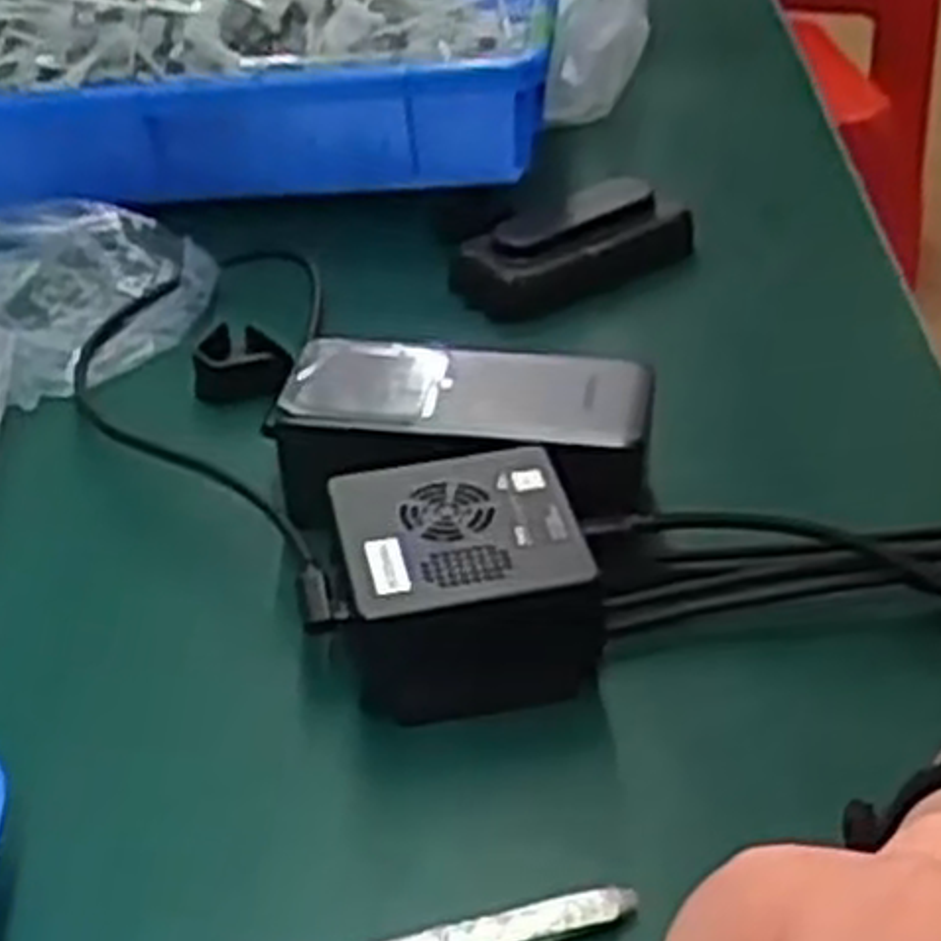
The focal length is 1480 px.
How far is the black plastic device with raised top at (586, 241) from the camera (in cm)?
66.5
